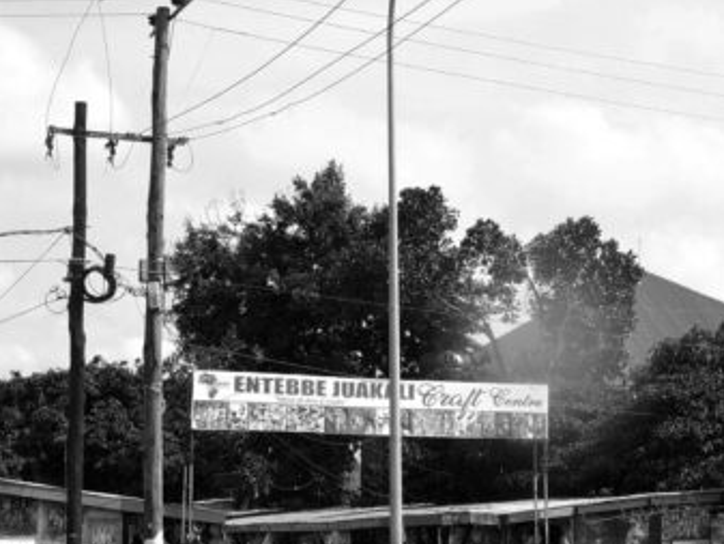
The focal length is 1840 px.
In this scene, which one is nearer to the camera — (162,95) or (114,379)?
(162,95)

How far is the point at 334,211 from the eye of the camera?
58.1 m

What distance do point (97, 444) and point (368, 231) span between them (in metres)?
10.5

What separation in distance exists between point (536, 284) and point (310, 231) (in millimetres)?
8058

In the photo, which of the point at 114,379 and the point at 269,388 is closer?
the point at 269,388

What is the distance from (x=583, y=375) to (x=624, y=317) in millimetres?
2237

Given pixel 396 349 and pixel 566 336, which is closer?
pixel 396 349

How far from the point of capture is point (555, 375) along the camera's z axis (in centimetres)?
5233

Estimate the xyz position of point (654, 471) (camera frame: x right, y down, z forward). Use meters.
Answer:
(6.45, 4.43, 40.36)

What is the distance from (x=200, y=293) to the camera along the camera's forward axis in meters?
57.7

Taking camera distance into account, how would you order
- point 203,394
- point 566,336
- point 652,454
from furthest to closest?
point 566,336
point 652,454
point 203,394

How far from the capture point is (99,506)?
115 ft

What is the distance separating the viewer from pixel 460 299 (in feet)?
179

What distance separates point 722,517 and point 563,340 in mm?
20546

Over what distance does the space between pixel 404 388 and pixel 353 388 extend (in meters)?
1.07

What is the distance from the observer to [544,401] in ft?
109

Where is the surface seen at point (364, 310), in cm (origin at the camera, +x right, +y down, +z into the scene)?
(7, 116, 5562)

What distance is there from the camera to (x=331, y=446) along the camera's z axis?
5477cm

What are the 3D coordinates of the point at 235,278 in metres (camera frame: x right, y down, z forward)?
(-3.90, 0.20, 57.57)

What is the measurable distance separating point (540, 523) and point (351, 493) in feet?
75.2

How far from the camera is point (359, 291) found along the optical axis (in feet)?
183

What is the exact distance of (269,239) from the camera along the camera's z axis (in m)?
58.4

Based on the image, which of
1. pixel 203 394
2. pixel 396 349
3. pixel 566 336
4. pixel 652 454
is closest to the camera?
pixel 396 349
